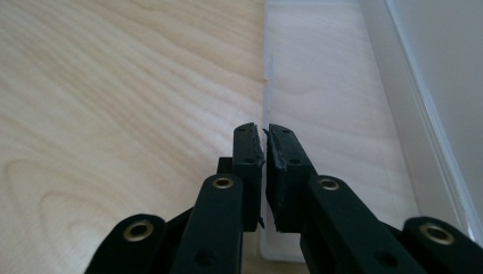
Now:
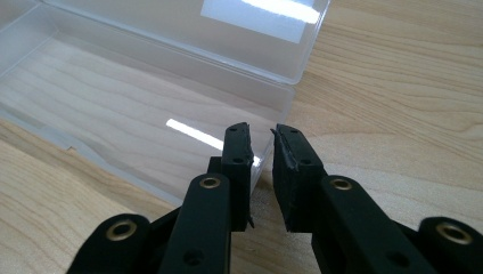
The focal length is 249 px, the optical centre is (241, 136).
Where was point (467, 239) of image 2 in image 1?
on the gripper
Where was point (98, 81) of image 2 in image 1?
[208, 86]
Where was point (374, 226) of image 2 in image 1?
on the gripper
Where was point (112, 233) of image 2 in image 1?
on the gripper
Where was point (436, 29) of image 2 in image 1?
out of view
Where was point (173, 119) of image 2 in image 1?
hidden
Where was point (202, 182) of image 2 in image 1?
on the gripper
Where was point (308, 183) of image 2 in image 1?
on the gripper
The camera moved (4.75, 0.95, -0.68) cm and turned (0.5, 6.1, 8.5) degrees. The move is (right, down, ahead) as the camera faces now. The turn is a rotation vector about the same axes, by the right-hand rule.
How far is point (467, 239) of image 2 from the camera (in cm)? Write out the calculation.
Match in image 1: it moves with the camera, so can't triangulate
Estimated depth ≈ 5.3 cm
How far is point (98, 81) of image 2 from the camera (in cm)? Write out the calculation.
Match in image 1: (208, 86)
Lens distortion: small
With the camera's turn undone = (208, 86) rotated by (-0.5, -6.1, -8.5) degrees = (174, 95)
Disparity in x = 174 - 98 = 76 px
Pixels from centre = 174 - 241 = -67 px
Depth = (focal length × move right - pixels from centre × move ahead) / disparity = (249 × 4.75 - (-67) × (-0.68)) / 76 = (1182.75 - 45.56) / 76 = 1137.19 / 76 = 15.0 cm
